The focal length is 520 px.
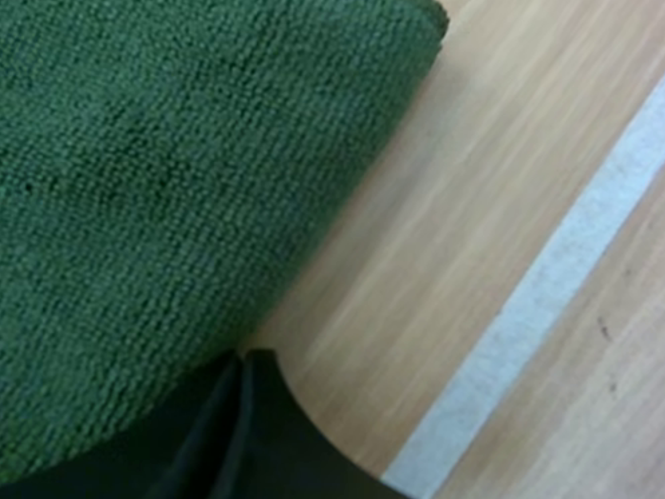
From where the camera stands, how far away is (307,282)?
131 millimetres

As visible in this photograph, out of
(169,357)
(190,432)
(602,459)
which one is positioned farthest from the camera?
(602,459)

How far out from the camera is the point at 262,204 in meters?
0.102

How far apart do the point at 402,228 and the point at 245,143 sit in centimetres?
4.9

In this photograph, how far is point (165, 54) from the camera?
102 mm

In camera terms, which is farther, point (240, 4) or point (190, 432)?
point (240, 4)

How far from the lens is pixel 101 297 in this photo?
0.322 feet

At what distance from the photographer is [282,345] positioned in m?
0.130

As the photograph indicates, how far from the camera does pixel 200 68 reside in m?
0.101

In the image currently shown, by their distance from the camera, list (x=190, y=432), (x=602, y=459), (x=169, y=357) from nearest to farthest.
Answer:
(x=190, y=432), (x=169, y=357), (x=602, y=459)

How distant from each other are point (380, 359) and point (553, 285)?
0.149 feet

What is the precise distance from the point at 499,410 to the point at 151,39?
0.373 feet

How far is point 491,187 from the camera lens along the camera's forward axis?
0.132 m

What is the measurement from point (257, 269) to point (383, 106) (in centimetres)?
4.3

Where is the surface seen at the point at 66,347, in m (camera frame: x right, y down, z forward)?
(-0.051, 0.019, 0.097)

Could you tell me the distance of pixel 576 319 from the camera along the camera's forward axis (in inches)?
5.01

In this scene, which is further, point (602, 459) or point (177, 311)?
point (602, 459)

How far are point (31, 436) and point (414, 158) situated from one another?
10.4 cm

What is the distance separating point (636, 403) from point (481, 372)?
0.117 ft

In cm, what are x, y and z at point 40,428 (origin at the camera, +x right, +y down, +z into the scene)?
(-5.5, 3.4, 9.6)

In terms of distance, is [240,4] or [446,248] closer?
[240,4]

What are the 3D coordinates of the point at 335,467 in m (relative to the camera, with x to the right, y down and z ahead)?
(0.000, 0.028, 0.067)

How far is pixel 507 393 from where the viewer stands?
12.6 centimetres
